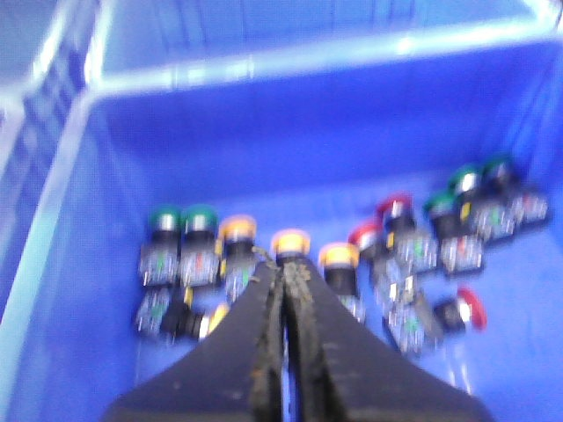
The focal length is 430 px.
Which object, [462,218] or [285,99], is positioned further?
[462,218]

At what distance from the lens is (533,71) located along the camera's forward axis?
1.276 ft

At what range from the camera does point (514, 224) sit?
404 mm

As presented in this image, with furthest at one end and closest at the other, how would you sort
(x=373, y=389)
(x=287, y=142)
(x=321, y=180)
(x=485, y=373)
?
(x=321, y=180)
(x=287, y=142)
(x=485, y=373)
(x=373, y=389)

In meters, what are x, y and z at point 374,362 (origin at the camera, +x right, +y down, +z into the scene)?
(0.014, 0.026, 0.066)

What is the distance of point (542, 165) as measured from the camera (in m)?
0.418

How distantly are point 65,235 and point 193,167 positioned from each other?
0.160m

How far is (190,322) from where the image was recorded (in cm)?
36.3

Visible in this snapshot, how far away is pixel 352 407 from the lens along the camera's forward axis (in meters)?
0.053

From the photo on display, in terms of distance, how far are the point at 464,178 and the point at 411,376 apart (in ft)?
1.345

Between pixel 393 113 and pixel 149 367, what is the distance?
1.024ft

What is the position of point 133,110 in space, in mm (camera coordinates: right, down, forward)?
(-126, -69, 366)

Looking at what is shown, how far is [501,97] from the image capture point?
1.340ft

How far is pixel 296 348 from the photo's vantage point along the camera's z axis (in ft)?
0.298

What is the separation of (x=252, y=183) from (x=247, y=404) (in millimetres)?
402

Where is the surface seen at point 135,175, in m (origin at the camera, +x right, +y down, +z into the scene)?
(-0.139, -0.015, 0.409)

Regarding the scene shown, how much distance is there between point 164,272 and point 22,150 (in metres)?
0.153

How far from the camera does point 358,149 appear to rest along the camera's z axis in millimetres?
434

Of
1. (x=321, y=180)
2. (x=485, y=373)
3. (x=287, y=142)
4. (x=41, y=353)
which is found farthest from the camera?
(x=321, y=180)

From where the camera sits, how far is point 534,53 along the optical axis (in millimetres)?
374

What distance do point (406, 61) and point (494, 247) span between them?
19.5 centimetres

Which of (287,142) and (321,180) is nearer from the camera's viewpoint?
(287,142)

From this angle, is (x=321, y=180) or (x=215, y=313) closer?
(x=215, y=313)
